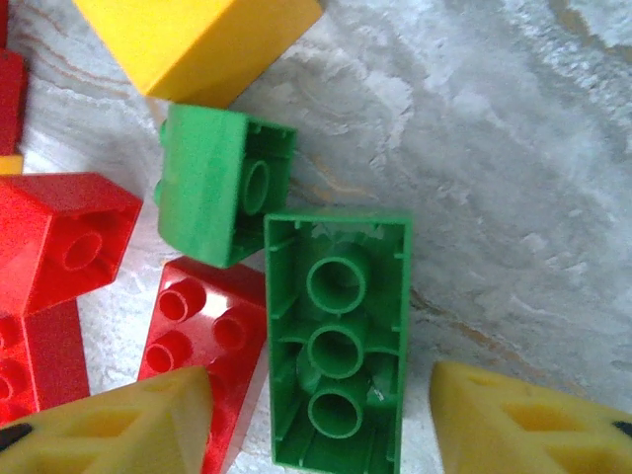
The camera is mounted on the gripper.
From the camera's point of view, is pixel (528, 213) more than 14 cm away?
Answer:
No.
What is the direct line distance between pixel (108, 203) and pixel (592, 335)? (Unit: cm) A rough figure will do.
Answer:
Approx. 13 cm.
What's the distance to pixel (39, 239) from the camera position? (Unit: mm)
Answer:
Approx. 92 mm.
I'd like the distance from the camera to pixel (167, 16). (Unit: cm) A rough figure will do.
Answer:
Approx. 7 cm.
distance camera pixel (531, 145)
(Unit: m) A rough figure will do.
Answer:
Approx. 0.09 m.
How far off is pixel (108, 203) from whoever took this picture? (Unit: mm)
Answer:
Approx. 107 mm.
